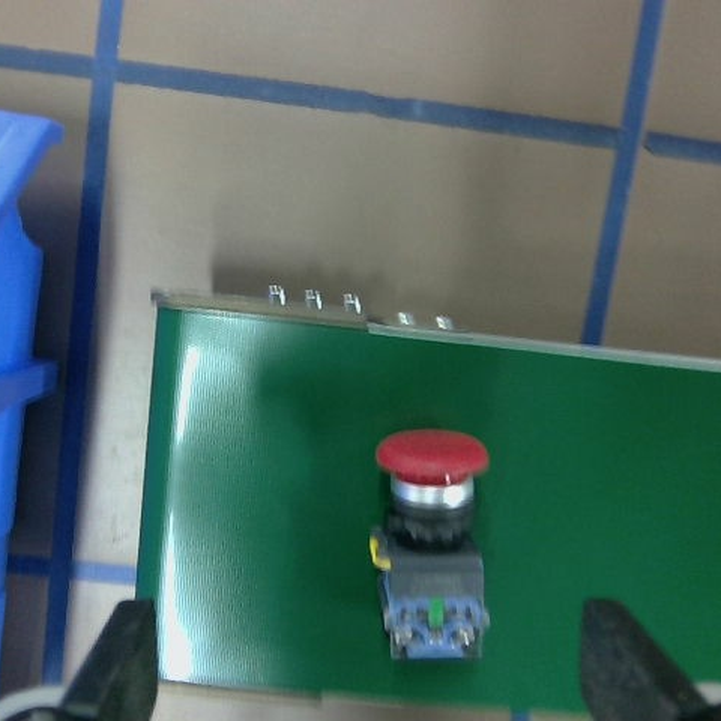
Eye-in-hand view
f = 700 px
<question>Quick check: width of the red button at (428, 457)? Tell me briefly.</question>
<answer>For the red button at (428, 457), the width is 2.1 cm.</answer>
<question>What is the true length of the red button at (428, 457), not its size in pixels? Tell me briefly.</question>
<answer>Taking its longest dimension, the red button at (428, 457) measures about 4.2 cm.</answer>
